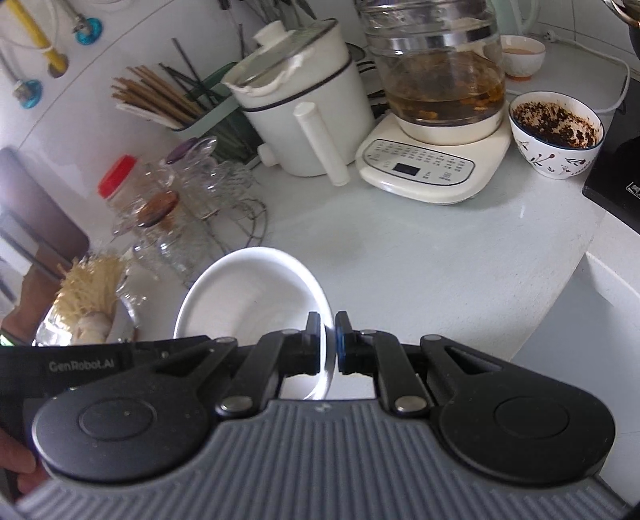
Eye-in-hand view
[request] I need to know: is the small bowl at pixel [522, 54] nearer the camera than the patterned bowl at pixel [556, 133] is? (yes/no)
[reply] no
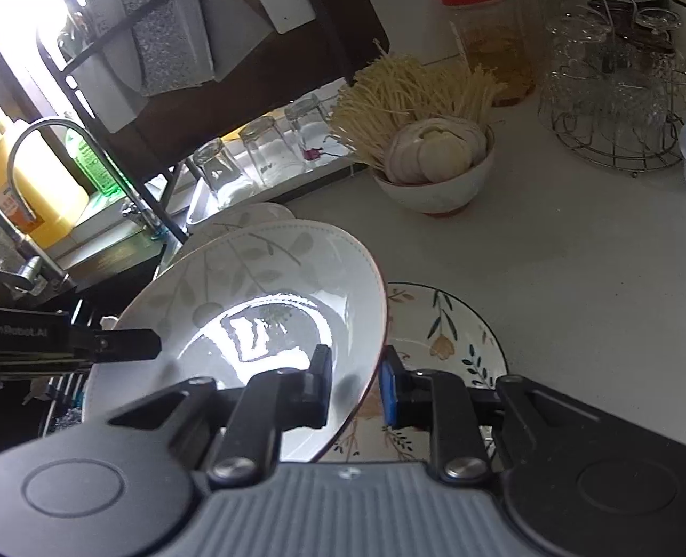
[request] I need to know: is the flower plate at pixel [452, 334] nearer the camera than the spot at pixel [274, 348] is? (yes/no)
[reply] no
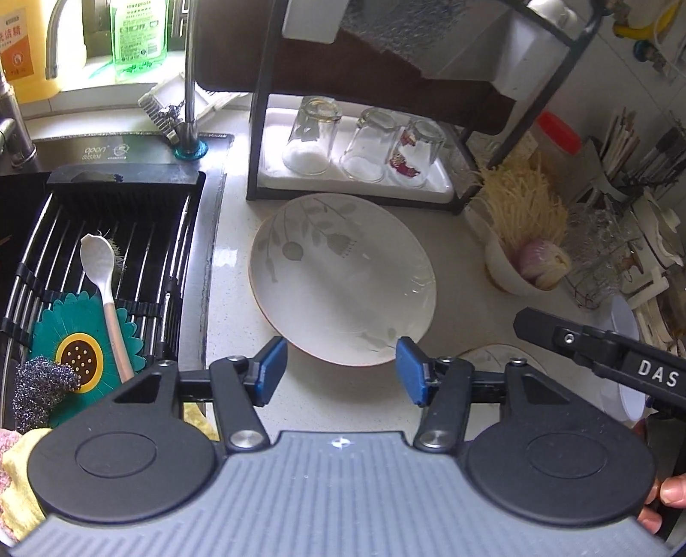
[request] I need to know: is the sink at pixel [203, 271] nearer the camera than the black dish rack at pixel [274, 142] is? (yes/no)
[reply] yes
